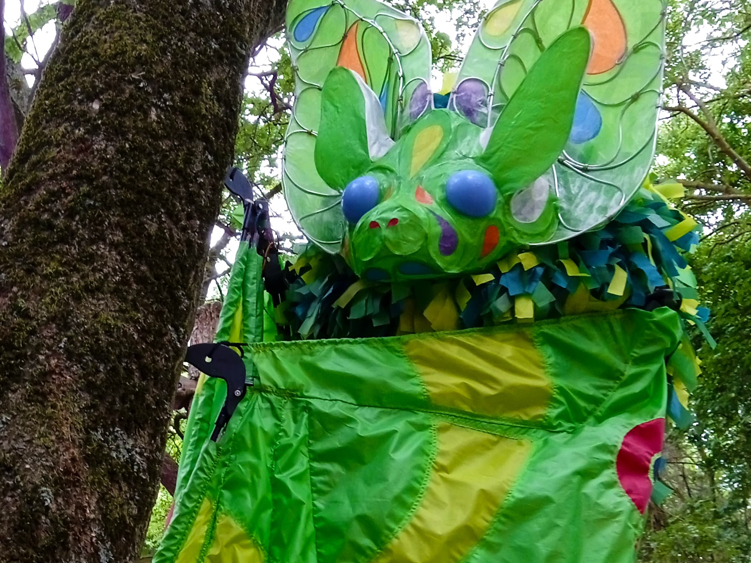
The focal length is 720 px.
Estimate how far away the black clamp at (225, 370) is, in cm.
135.3
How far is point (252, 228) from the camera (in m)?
1.65
